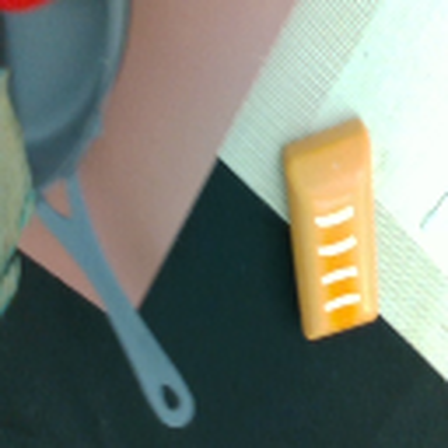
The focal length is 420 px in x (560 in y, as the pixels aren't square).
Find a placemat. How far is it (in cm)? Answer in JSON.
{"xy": [376, 89], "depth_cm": 25.4}
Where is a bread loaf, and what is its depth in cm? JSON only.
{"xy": [334, 229], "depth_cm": 25.0}
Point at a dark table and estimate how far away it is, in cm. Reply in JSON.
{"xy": [264, 376], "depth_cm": 31.5}
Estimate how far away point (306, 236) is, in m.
0.26
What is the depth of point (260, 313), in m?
0.30
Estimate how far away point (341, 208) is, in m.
0.25
